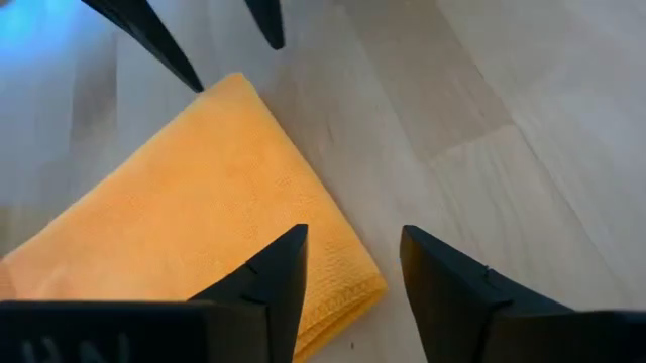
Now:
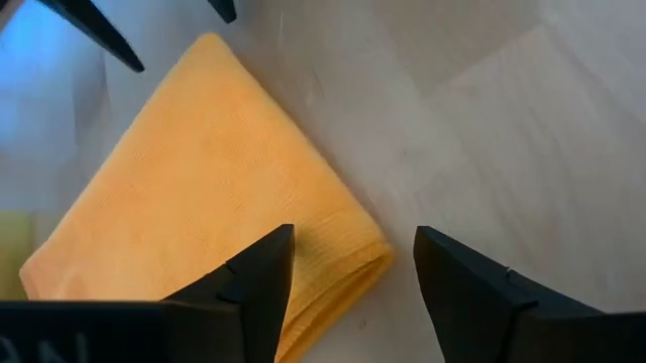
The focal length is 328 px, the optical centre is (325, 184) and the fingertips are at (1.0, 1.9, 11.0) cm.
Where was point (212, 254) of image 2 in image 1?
[217, 270]
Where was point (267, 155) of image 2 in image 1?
[282, 189]
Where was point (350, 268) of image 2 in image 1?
[353, 297]
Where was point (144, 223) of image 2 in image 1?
[151, 235]
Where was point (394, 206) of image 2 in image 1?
[388, 249]
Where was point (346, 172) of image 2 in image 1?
[349, 214]
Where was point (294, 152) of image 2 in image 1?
[306, 190]
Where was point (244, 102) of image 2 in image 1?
[265, 138]
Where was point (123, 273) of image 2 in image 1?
[119, 280]
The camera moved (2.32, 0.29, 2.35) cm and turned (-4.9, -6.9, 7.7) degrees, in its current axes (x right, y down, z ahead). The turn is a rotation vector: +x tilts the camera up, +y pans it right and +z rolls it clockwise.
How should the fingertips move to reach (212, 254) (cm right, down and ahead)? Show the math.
In image 1: (217, 270)
Lens distortion: small
Corrected for the turn = (217, 270) rotated by (4.9, 6.9, -7.7) degrees = (271, 249)
Parallax in x = 271 - 212 = 59 px
Pixels from centre = 271 - 325 = -54 px
Depth = (focal length × move right - pixels from centre × move ahead) / parallax = (328 × 2.32 - (-54) × 2.35) / 59 = (760.96 - (-126.9)) / 59 = 887.86 / 59 = 15.0 cm
Right of the camera = (x - centre x) × depth / focal length = (212 - 325) × 15.0 / 328 = -5.2 cm
Down from the camera = (y - centre y) × depth / focal length = (254 - 184) × 15.0 / 328 = 3.2 cm
From the fingertips = (right, down, depth) - fingertips = (-5.2, 3.2, 15.0) - (1.0, 1.9, 11.0) = (-6.2, 1.3, 4.0) cm
Would closing now pinch that exact spot? no
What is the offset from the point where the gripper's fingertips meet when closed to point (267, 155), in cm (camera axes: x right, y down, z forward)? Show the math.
In image 1: (282, 189)
Lens distortion: small
Corrected for the turn = (282, 189) rotated by (4.9, 6.9, -7.7) degrees = (321, 164)
Parallax in x = 321 - 267 = 54 px
Pixels from centre = 321 - 325 = -4 px
Depth = (focal length × move right - pixels from centre × move ahead) / parallax = (328 × 2.32 - (-4) × 2.35) / 54 = (760.96 - (-9.4)) / 54 = 770.36 / 54 = 14.3 cm
Right of the camera = (x - centre x) × depth / focal length = (267 - 325) × 14.3 / 328 = -2.5 cm
Down from the camera = (y - centre y) × depth / focal length = (155 - 184) × 14.3 / 328 = -1.3 cm
From the fingertips = (right, down, depth) - fingertips = (-2.5, -1.3, 14.3) - (1.0, 1.9, 11.0) = (-3.5, -3.2, 3.3) cm
Would closing now pinch that exact spot? no
